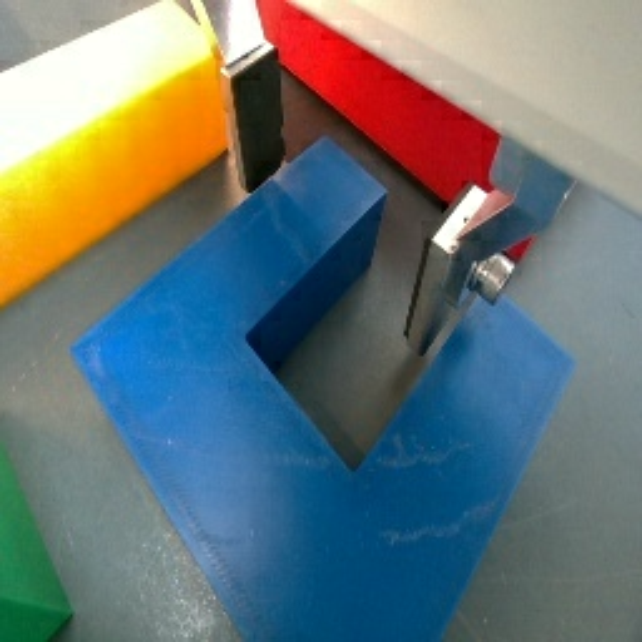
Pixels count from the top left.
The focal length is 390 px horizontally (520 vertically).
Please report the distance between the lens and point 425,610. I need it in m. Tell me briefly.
Its depth is about 0.082 m.

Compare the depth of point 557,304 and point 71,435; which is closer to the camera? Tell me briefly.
The closer one is point 71,435.

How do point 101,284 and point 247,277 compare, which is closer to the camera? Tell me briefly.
That's point 247,277.

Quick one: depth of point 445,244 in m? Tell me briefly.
Point 445,244 sits about 0.109 m away.

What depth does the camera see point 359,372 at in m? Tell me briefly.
Approximately 0.139 m.

